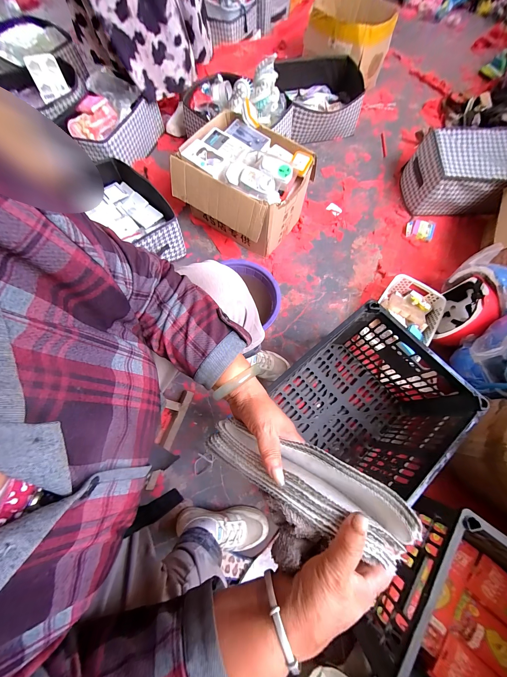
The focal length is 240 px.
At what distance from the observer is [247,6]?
1.29 meters

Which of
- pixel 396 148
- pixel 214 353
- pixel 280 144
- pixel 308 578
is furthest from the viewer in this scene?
pixel 396 148

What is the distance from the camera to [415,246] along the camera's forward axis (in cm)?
102.3

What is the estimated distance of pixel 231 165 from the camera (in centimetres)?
75.0

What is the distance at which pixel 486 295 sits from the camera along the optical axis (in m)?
0.72

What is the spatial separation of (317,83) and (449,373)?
1.53 metres

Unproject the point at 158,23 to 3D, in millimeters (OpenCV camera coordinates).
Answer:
(-384, -1277, 978)

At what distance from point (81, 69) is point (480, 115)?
6.810 feet

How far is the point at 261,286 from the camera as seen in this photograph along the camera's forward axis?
33.76 inches

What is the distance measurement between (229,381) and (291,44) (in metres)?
2.29

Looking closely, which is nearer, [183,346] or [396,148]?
[183,346]

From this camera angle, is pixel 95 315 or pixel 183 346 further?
pixel 183 346

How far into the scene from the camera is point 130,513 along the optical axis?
24.5 centimetres

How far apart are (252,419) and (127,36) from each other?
1.60 m

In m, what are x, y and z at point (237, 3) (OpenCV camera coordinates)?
(-0.086, -1.778, 1.279)

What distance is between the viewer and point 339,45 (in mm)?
1135

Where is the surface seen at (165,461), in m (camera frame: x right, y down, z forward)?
(-0.122, 0.169, 0.331)

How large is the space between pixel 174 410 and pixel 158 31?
1.54 meters

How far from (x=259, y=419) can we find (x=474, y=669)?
0.84m

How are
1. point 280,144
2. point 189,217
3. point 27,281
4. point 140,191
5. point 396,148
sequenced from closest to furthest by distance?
point 27,281 → point 280,144 → point 140,191 → point 189,217 → point 396,148

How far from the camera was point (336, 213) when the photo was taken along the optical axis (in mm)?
1061

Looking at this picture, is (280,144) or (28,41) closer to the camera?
(280,144)

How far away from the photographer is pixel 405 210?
1.08 metres
